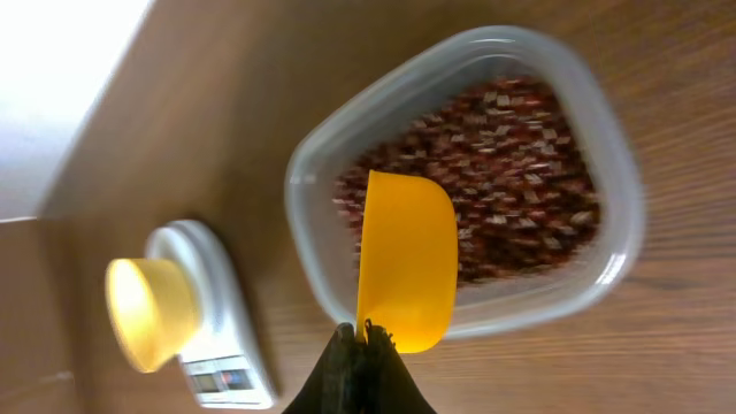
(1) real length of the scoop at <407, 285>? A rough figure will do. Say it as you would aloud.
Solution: Six centimetres.
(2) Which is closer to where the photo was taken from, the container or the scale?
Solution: The container.
